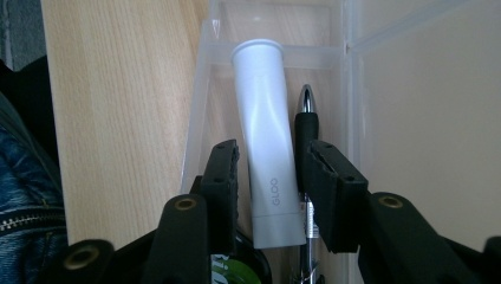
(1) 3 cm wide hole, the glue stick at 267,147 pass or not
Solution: yes
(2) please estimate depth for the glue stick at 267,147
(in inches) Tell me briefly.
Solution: The camera is separated from the glue stick at 267,147 by 3.9 in.
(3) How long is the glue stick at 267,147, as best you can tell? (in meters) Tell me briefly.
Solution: At its longest, the glue stick at 267,147 measures roughly 0.092 m.
